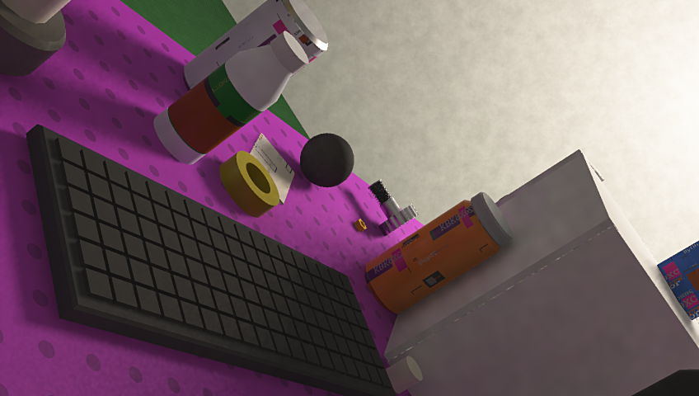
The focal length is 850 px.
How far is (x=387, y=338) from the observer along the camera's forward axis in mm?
822

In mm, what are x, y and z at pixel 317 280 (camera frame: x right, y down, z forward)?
(-27, 69, 715)

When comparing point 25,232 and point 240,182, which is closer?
point 25,232

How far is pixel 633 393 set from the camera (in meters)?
0.75

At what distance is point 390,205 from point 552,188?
18.6cm

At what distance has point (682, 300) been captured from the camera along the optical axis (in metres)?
0.89

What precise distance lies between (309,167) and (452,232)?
161mm

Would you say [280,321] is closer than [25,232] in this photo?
No

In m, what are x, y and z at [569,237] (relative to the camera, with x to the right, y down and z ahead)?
(0.193, 0.034, 0.746)

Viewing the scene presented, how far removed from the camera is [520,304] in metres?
0.75

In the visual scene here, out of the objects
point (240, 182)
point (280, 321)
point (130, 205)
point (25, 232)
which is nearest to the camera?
point (25, 232)

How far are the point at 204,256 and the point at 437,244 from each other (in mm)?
315

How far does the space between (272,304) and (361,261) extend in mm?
277

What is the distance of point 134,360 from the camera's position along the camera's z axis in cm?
47.5

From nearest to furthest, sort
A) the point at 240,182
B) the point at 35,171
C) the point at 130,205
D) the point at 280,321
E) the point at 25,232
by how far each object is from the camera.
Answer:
the point at 25,232 < the point at 35,171 < the point at 130,205 < the point at 280,321 < the point at 240,182

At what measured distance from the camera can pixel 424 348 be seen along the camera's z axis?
77.8 cm

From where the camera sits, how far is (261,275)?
0.63 meters

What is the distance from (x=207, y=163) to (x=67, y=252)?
25.8 centimetres

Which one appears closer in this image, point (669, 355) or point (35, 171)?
point (35, 171)

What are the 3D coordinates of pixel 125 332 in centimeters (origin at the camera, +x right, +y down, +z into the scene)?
(-12.5, 7.5, 47.4)

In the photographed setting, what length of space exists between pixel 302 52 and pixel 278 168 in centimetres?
20.4

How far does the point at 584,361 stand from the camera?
2.469 feet

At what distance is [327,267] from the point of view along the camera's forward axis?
75.8 cm
